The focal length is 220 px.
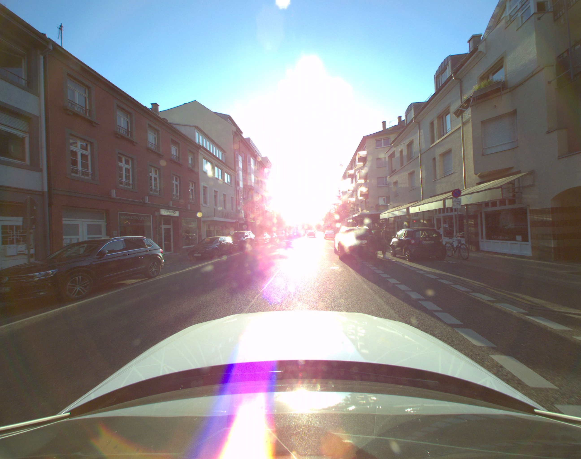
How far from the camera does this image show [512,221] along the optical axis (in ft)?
40.5

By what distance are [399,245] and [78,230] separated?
15714 millimetres

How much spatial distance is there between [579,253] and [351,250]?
8.60 metres

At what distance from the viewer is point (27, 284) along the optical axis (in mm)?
5187

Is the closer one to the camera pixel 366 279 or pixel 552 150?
pixel 366 279

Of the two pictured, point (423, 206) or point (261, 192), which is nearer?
point (423, 206)

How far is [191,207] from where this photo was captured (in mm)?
19469

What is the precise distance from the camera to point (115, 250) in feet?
24.9

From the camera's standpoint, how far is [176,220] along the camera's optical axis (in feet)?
57.5

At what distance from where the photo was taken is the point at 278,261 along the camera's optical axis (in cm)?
1064

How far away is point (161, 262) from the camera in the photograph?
8.82m

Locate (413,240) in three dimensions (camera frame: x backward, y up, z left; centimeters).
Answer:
(-1004, -57, -551)

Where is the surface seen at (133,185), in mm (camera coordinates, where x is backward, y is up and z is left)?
(-13423, 2628, 9932)

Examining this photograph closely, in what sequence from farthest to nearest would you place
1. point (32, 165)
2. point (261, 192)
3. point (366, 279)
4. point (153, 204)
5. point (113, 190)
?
1. point (261, 192)
2. point (153, 204)
3. point (113, 190)
4. point (32, 165)
5. point (366, 279)

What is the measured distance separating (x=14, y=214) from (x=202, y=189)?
1338cm

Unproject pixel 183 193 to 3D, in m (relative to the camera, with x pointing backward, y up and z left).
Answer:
(-18.44, 2.87, 9.38)

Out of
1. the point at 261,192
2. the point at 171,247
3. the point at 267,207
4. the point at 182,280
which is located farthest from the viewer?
the point at 267,207

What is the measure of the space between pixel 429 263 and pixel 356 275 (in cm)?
414

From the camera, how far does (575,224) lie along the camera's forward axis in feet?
27.9

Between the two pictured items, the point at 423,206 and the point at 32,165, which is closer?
the point at 32,165

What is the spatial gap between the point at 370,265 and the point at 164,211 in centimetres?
1449

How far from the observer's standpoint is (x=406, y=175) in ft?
68.9

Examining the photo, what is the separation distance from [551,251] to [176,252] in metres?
21.5
